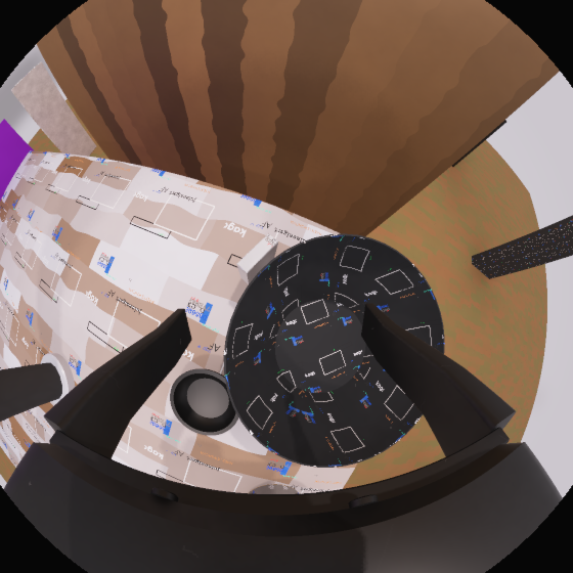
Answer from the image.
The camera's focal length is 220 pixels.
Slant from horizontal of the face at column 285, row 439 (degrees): 72
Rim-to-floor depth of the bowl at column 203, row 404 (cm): 2.0
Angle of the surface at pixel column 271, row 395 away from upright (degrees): 29
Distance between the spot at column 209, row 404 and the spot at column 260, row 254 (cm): 19.4
